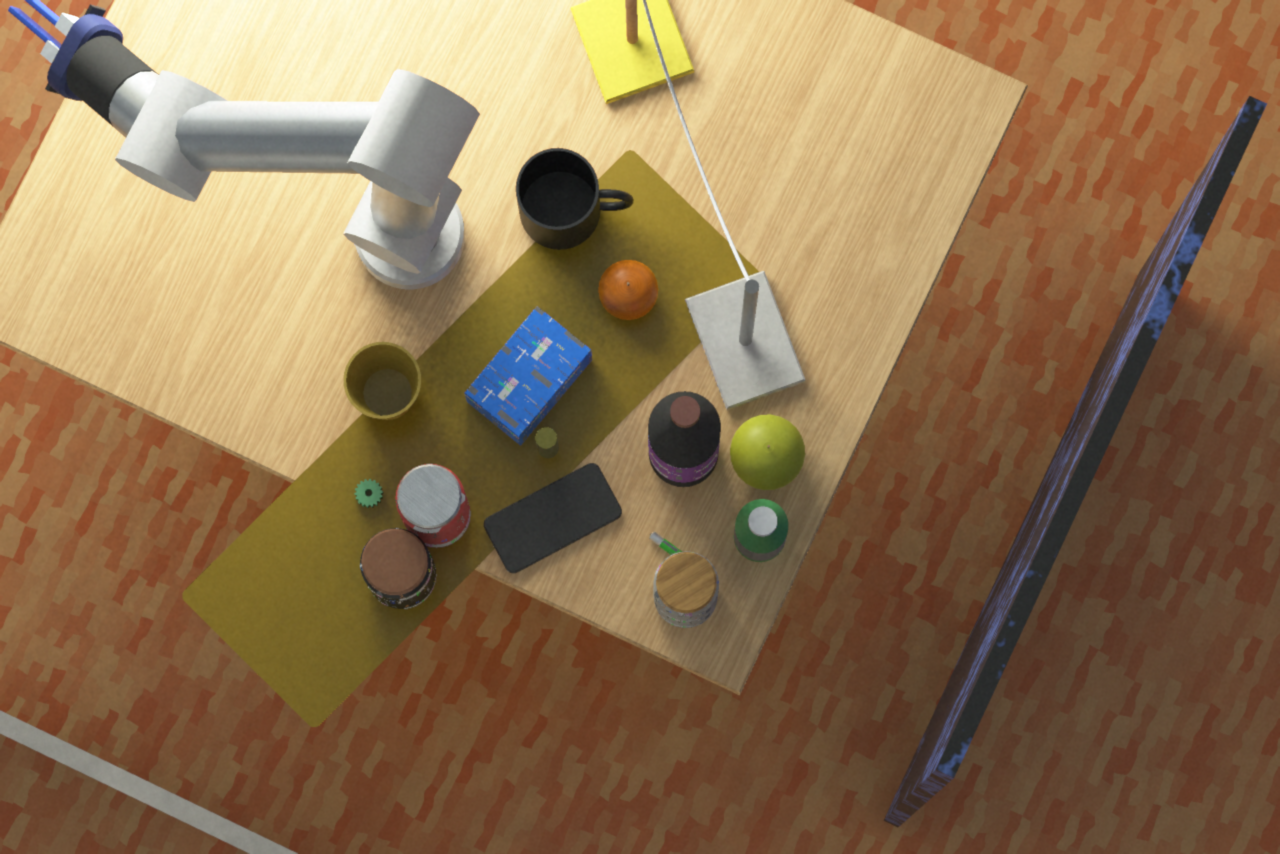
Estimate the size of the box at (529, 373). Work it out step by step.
Actual size ≈ 12.7 cm
Opposite edges: (491, 420), (566, 330)
Size in pixels = √((566 - 491)² + (420 - 330)²) = 117 px
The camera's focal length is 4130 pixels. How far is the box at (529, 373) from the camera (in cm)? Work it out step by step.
Depth = focal length × actual size / size in pixels = 4130 × 12.7 / 117 = 448.3 cm
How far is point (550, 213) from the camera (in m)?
4.503
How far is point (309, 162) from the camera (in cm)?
397.6
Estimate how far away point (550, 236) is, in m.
4.430
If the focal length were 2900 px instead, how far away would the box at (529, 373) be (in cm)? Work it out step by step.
Depth = focal length × actual size / size in pixels = 2900 × 12.7 / 117 = 314.8 cm
